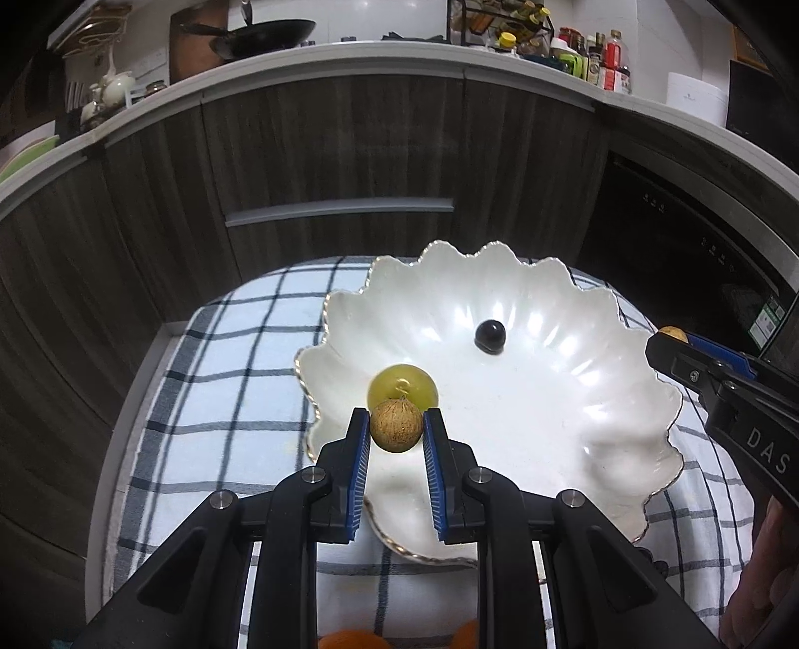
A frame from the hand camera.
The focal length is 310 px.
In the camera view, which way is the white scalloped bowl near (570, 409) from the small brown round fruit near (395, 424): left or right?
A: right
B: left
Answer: A
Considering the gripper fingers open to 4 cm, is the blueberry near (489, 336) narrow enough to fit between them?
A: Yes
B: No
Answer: A
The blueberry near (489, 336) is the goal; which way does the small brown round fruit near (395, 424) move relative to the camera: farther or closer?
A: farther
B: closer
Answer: A
